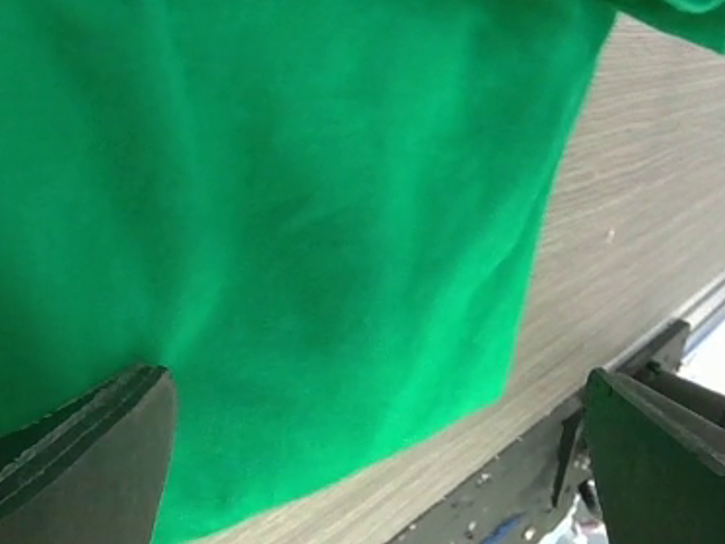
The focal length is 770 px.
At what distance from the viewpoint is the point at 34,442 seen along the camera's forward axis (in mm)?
101

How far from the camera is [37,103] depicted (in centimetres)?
10.9

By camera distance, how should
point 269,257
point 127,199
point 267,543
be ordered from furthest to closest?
point 267,543 > point 269,257 > point 127,199

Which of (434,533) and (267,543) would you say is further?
(434,533)

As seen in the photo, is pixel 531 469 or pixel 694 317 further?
pixel 694 317

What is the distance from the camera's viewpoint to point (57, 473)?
0.096m

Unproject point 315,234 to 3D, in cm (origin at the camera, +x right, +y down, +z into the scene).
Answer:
(-0.9, -0.7, 15.3)

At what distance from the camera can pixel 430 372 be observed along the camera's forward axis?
201 mm

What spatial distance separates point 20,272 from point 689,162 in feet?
1.399

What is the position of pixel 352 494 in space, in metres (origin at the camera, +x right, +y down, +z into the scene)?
(-0.003, 0.078, 0.266)

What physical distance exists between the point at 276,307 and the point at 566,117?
3.99 inches

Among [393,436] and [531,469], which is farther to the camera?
[531,469]

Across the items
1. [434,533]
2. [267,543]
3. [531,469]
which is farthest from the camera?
[531,469]

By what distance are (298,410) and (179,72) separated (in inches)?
2.99

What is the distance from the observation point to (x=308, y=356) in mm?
161

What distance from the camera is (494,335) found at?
0.236 m

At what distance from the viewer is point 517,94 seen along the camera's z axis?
0.603 feet

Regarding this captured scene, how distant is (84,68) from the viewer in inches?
4.41

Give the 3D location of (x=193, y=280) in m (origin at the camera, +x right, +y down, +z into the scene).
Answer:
(-0.030, 0.002, 0.137)

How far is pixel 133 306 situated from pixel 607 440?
0.279 ft

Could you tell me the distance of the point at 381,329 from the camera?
0.173 metres

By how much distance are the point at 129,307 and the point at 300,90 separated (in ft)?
0.160

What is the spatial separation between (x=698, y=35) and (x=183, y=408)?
15.3 cm
